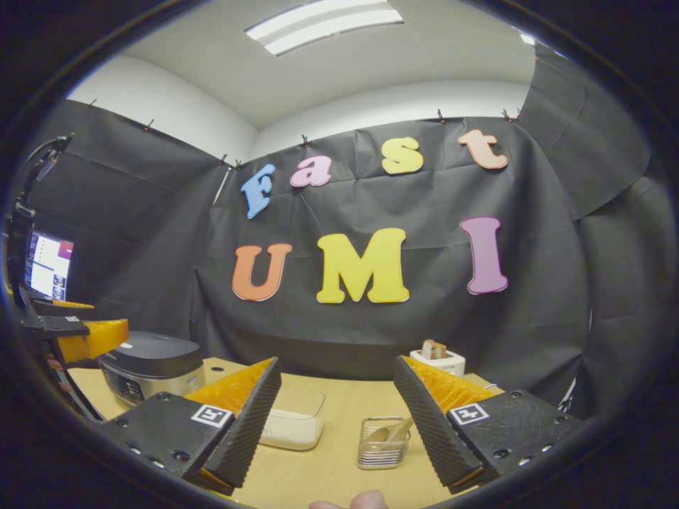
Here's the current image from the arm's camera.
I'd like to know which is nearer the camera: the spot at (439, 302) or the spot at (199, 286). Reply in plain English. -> Looks like the spot at (439, 302).
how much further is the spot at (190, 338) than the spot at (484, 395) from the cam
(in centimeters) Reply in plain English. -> Approximately 94.8 cm.
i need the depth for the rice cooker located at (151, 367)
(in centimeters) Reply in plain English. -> I'd estimate 26.1 cm.
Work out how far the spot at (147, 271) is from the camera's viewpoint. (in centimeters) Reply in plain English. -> The depth is 86.9 cm.
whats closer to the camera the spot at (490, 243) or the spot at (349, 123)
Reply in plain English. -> That would be the spot at (490, 243).
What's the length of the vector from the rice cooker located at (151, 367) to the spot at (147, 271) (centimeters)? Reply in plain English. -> ~88.5 cm
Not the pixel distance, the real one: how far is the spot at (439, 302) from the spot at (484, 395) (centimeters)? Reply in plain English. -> Somewhere around 67.5 cm.
